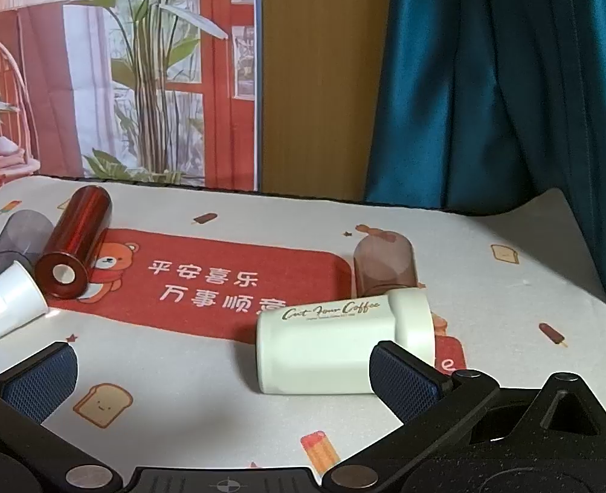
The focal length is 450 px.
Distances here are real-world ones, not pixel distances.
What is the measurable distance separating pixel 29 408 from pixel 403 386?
94 millimetres

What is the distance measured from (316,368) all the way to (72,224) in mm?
337

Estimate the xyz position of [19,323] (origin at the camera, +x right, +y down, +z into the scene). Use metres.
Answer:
(-0.280, 0.080, 0.382)

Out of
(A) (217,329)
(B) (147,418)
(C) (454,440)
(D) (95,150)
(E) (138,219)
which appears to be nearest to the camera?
(C) (454,440)

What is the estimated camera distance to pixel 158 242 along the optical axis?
1.829 ft

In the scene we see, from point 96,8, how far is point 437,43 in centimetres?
62.6

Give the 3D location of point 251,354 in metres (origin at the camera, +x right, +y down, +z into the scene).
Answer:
(-0.046, 0.099, 0.403)

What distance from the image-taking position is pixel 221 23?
2.494 ft

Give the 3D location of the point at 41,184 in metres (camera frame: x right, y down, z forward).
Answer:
(-0.457, -0.110, 0.694)

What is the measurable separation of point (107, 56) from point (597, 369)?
3.064ft

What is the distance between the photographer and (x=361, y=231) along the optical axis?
61.2 centimetres

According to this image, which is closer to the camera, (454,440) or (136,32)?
(454,440)

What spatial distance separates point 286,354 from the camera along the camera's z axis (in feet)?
1.080

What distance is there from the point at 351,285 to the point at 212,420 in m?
0.234

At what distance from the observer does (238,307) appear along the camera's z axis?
0.458 meters

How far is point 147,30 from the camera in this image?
2.458 feet

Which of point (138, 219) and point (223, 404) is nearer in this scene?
point (223, 404)

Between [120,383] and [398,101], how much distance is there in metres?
0.494

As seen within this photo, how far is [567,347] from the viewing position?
424 millimetres

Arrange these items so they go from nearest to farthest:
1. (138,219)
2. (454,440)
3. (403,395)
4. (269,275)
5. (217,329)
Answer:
(454,440) < (403,395) < (217,329) < (269,275) < (138,219)

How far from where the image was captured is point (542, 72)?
449 mm

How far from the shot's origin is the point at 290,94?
0.772m

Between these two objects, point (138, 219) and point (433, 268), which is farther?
point (138, 219)
